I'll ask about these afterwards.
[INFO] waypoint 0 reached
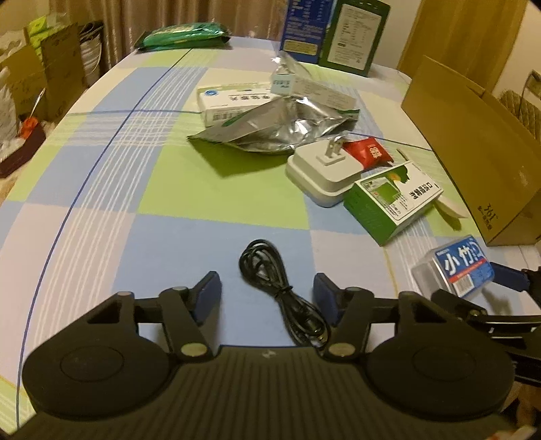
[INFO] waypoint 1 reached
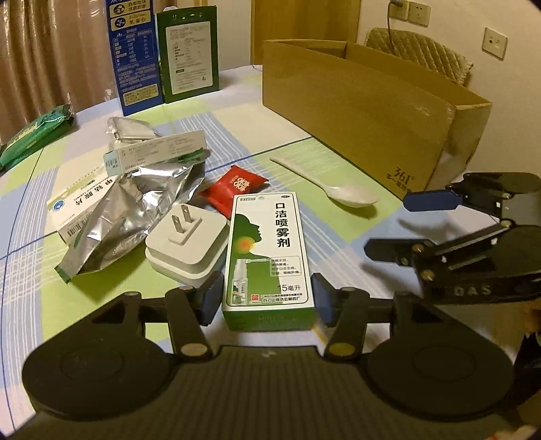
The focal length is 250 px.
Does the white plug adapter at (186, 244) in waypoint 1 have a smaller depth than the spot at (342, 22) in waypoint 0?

yes

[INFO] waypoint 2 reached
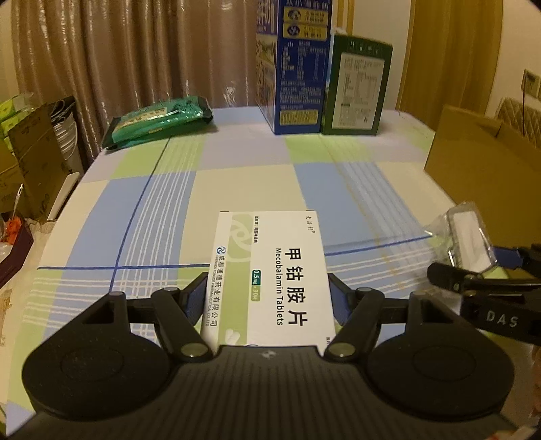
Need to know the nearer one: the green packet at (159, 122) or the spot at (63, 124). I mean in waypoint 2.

green packet at (159, 122)

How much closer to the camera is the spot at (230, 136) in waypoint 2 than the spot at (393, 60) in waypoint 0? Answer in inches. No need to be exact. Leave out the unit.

8

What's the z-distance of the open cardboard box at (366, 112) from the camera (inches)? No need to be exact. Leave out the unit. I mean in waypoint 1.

10

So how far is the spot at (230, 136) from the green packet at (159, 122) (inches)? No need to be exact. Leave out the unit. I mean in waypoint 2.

5

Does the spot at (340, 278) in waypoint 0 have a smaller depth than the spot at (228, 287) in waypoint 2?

no

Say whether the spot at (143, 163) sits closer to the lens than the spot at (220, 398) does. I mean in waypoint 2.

no

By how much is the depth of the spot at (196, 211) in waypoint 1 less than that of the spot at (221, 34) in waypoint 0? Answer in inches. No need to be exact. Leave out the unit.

9

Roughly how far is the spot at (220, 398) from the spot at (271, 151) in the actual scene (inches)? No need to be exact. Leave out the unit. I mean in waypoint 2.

15

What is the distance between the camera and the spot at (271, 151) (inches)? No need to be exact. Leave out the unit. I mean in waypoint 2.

16

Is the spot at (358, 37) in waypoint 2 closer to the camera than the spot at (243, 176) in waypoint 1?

no

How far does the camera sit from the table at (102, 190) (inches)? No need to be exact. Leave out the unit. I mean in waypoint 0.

8

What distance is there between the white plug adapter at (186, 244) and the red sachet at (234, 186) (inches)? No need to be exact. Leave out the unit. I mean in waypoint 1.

3

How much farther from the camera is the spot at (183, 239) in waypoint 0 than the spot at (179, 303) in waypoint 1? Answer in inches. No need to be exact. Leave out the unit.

4

